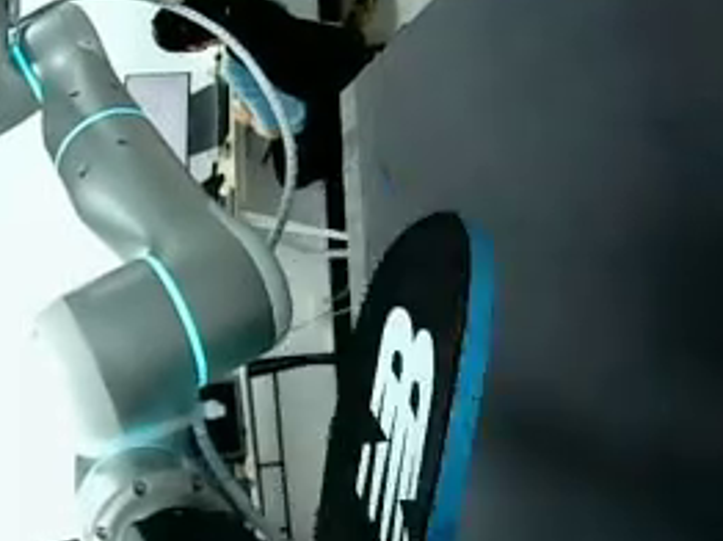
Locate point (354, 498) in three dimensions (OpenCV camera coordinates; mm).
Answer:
(-2, 52, 127)

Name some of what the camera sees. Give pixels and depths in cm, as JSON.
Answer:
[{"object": "insole", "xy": [390, 459], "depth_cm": 11.4}]

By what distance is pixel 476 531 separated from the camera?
572mm

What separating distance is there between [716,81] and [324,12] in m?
3.491

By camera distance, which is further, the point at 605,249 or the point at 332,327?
the point at 332,327

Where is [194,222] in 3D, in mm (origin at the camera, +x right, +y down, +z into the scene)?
(-113, -35, 387)

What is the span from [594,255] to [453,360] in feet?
1.148

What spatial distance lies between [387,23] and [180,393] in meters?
2.732

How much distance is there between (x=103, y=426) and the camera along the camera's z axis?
32.9cm

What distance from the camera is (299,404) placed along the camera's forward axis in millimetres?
3106

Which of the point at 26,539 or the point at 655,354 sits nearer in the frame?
the point at 655,354

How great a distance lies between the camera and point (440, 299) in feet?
0.362

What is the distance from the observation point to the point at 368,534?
0.381ft

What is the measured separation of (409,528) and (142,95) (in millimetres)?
3182

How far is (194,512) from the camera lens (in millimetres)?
280

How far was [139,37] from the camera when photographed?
9.671ft

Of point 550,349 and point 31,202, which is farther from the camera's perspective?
point 31,202

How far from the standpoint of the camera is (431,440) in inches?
3.92
